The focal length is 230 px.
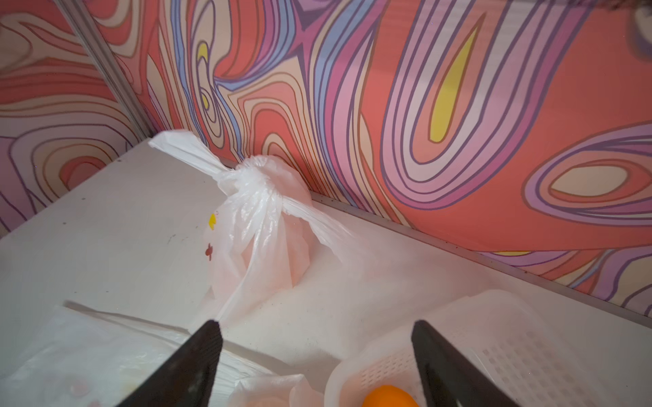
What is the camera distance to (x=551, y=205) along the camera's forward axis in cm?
34.3

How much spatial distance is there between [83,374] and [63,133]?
50.5 cm

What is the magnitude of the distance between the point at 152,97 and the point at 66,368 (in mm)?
562

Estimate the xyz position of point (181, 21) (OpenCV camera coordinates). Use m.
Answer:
(-0.248, -0.315, 0.423)

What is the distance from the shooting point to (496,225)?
404 millimetres

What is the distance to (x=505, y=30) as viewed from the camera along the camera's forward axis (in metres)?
0.254

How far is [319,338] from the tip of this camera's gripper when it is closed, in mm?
289

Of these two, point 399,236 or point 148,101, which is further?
point 148,101

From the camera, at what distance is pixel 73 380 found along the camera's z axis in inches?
12.36

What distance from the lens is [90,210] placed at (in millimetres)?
493

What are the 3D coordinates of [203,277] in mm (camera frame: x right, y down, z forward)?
(-198, 123, 404)

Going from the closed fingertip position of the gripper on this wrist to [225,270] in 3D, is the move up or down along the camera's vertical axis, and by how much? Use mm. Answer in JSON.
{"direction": "down", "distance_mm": 26}

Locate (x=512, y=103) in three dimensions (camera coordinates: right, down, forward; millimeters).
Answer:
(253, -118, 291)

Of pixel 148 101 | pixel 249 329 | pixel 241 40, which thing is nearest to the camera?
pixel 249 329

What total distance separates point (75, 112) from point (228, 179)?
0.548 meters

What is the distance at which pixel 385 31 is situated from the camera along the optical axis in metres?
0.304

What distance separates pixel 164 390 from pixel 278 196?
0.216m

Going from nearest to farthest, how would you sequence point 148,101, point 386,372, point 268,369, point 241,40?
point 386,372 → point 268,369 → point 241,40 → point 148,101

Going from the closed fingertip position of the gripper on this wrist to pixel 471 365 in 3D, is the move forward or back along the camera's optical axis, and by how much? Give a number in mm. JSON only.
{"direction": "back", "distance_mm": 26}

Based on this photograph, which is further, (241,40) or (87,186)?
(87,186)

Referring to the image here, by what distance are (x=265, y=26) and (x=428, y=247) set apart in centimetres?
46.6

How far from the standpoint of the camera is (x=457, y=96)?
12.33 inches

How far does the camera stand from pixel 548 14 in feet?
0.766

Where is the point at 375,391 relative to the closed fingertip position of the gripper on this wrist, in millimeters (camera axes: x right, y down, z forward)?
(71, 157, 173)

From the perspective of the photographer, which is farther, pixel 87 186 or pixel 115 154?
pixel 115 154

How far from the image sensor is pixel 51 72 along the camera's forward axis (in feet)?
1.590

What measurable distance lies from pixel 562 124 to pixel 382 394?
0.374 m
